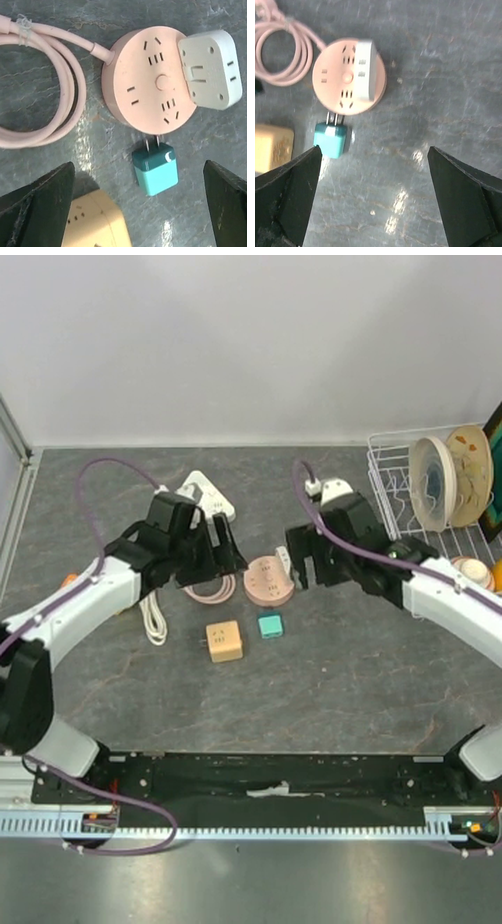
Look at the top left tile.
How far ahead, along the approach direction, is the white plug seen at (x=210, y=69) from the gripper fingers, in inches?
3.9 in
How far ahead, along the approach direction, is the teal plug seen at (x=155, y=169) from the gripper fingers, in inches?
2.5 in
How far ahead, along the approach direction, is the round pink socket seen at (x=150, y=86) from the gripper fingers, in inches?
4.2 in
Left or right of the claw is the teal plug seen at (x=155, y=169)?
right
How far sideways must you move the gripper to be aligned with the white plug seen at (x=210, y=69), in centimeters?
right by 5.9 cm
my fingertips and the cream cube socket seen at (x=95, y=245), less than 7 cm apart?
no
